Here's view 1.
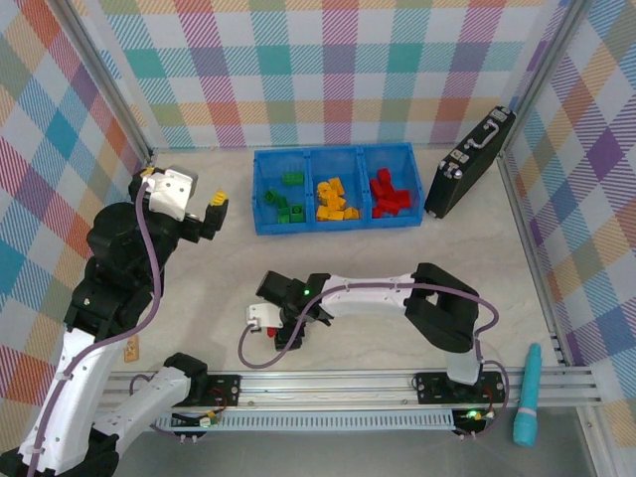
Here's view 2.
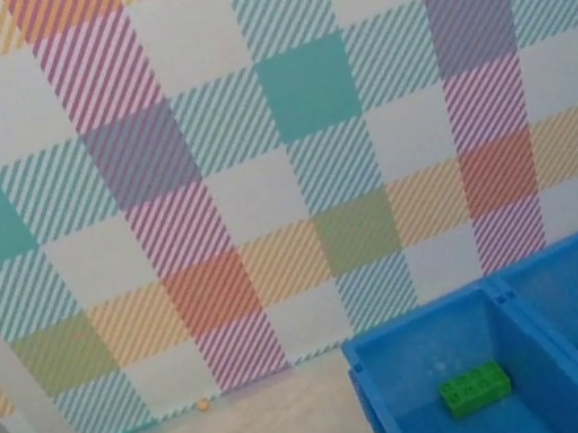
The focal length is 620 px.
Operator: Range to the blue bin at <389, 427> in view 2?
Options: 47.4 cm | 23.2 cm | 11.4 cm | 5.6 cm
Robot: 47.4 cm
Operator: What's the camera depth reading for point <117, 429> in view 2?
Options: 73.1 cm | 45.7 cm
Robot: 73.1 cm
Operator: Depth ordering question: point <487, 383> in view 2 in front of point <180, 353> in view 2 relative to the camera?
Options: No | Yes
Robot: Yes
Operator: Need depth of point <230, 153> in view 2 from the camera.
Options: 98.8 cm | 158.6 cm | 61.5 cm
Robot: 61.5 cm
